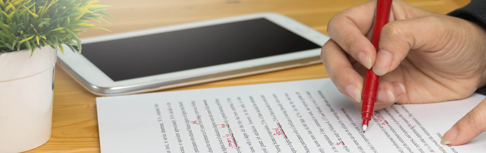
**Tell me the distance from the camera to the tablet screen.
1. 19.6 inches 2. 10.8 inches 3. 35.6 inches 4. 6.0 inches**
1

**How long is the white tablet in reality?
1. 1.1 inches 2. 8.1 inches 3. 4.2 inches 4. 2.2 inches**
2

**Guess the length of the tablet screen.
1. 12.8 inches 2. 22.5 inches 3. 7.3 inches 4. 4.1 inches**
3

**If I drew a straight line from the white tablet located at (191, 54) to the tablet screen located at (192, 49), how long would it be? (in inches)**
0.4 inches

